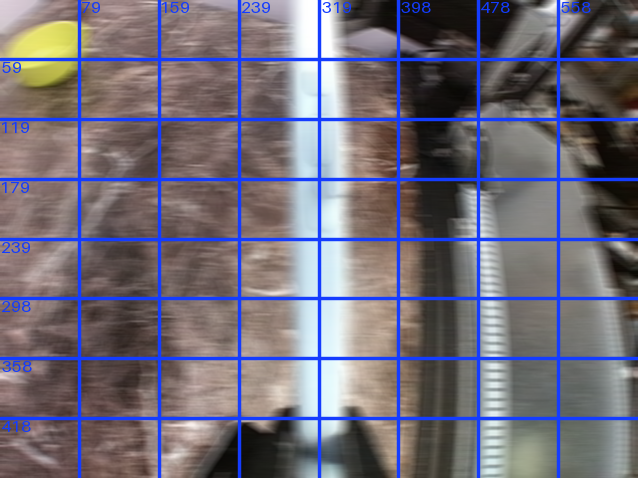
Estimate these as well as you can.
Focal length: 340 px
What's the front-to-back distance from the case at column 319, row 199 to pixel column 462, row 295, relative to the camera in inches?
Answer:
11.5 in.
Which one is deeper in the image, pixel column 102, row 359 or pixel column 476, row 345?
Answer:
Pixel column 476, row 345.
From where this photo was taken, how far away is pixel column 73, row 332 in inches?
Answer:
8.9 in.
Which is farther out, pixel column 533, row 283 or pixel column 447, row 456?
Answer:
Pixel column 533, row 283.
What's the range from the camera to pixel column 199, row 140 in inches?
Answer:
13.8 in.
